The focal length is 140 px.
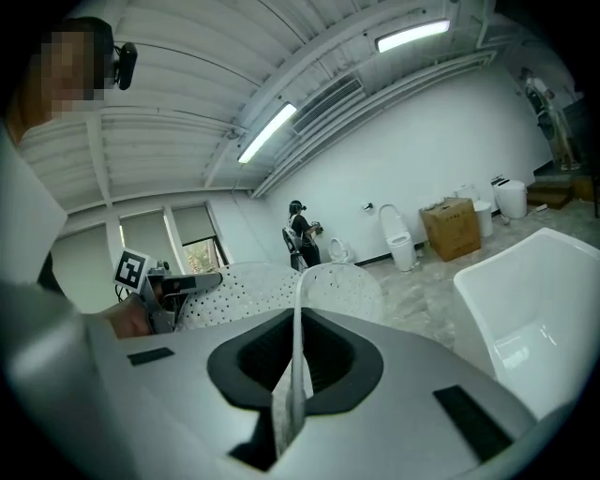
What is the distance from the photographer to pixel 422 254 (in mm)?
1872

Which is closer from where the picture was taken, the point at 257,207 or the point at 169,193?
the point at 169,193

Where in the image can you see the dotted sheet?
(281,286)

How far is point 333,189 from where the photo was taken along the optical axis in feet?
9.096

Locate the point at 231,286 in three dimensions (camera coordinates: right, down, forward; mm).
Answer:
(-132, 99, 265)

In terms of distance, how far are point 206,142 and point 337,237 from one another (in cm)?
295.7

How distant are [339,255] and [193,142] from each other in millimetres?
3087

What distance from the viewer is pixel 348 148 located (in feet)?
7.862

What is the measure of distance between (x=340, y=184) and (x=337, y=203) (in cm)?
40.1

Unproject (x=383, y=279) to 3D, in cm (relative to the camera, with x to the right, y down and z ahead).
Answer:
(131.0, 63.3, 187.9)

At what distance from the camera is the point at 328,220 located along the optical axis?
117.83 inches

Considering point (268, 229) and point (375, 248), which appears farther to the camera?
point (268, 229)

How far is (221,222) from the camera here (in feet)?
9.034

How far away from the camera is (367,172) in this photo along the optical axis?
2343mm

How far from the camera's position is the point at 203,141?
1651 millimetres

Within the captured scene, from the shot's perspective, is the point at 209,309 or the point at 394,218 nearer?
the point at 209,309

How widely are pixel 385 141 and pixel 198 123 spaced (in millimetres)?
2966

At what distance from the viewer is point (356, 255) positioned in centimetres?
281.9
